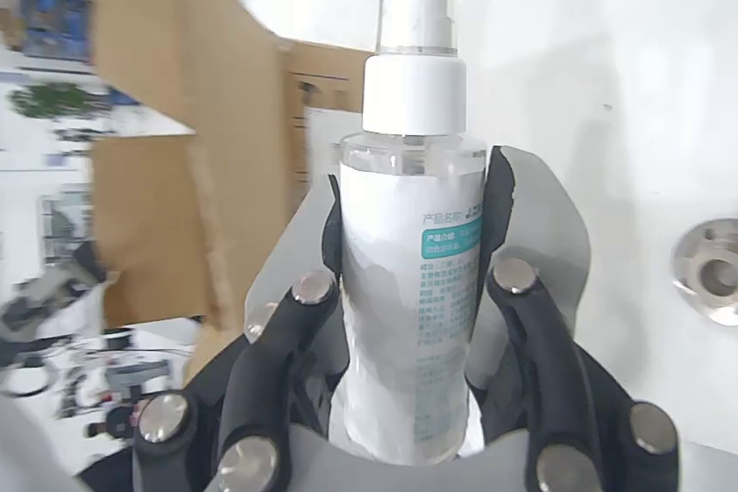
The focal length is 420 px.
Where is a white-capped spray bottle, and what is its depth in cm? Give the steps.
Location: (412, 174)
Opposite edges: (340, 195), (482, 199)
Size in pixels = sqrt((482 - 340)**2 + (199 - 195)**2) = 142 px
Physical size ~ 3.4 cm
Depth = focal length * physical size / size in pixels = 420 * 3.4 / 142 = 10.1 cm
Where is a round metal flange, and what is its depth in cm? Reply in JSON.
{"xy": [732, 267], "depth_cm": 20.4}
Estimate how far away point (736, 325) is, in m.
0.215
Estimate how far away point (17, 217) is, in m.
4.928
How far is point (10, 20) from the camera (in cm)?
389.0
